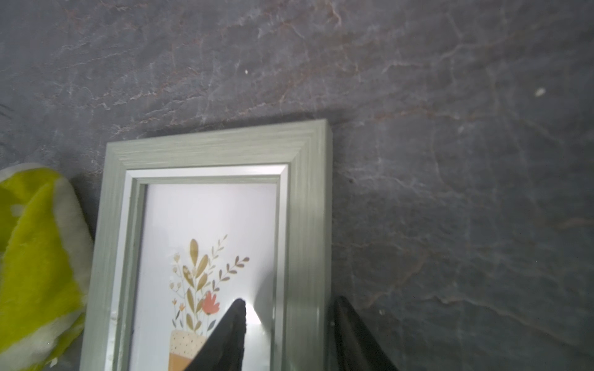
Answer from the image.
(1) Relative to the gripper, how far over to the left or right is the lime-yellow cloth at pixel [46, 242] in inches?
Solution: 6.2 inches to the left.
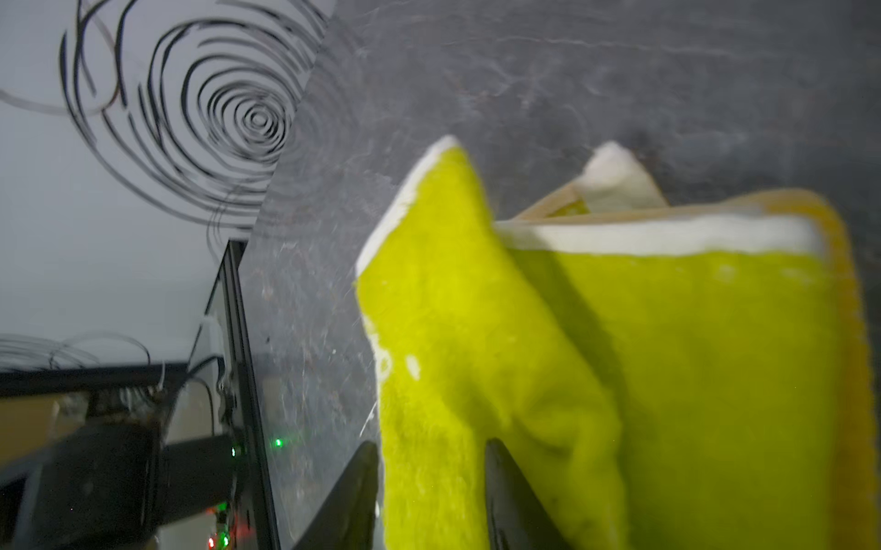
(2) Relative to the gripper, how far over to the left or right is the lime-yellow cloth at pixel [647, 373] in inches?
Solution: 2.3 inches to the right.
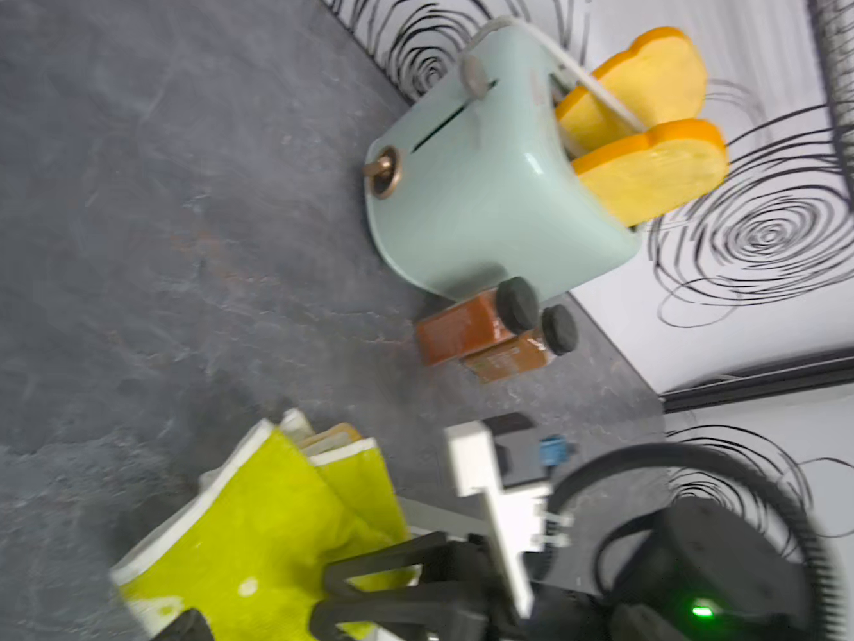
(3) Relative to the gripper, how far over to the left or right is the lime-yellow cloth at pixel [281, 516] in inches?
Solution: 2.7 inches to the left.
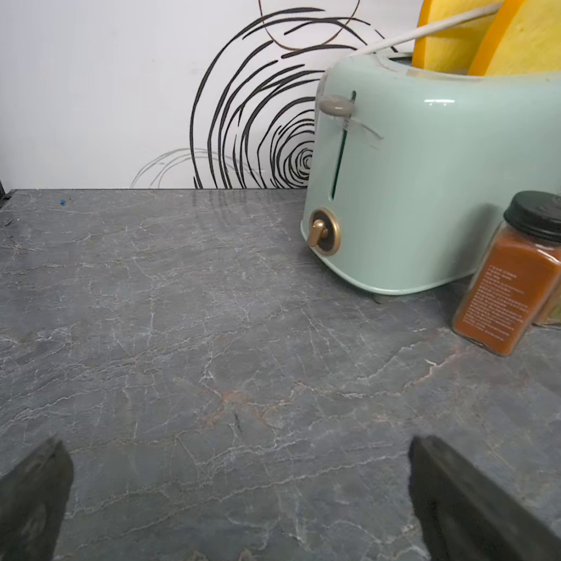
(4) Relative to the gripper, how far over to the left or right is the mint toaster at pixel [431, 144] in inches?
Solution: 4.8 inches to the right.
